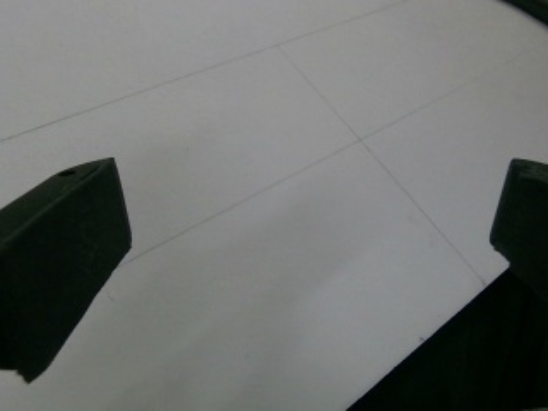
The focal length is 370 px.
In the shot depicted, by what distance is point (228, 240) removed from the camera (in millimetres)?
186

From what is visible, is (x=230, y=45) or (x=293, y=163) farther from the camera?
(x=230, y=45)

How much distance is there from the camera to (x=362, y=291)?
0.182m

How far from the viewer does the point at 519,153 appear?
0.786 feet

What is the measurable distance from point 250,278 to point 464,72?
0.221 meters

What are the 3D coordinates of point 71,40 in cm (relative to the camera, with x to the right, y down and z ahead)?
(-12.7, -10.3, 23.4)

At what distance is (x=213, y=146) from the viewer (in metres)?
0.211

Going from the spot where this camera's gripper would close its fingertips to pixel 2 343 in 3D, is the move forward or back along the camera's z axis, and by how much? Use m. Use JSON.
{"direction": "back", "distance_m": 0.051}

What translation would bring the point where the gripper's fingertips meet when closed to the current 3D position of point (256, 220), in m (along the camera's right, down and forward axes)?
(-0.017, 0.012, 0.086)

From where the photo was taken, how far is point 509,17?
0.309 meters

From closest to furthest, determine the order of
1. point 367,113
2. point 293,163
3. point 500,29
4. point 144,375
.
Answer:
point 144,375
point 293,163
point 367,113
point 500,29

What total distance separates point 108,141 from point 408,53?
0.705 ft

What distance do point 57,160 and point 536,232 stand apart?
20.7 cm

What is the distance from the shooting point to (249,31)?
0.854 ft

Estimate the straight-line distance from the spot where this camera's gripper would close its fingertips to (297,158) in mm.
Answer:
110

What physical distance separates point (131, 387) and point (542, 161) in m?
0.271

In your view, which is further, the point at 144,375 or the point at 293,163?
the point at 293,163

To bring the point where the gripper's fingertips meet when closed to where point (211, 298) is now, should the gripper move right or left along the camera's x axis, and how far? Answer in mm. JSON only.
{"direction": "left", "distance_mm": 36}

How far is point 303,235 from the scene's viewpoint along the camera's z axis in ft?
0.632

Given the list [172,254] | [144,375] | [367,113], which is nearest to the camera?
[144,375]

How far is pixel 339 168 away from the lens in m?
0.215

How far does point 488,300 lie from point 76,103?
250mm

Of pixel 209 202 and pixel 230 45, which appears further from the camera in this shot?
pixel 230 45

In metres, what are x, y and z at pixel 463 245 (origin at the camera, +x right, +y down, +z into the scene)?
(0.105, 0.022, 0.202)

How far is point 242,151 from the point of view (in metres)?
0.212

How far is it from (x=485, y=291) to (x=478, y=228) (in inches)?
1.45

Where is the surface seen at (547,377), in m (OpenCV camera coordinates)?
(0.131, 0.083, 0.174)
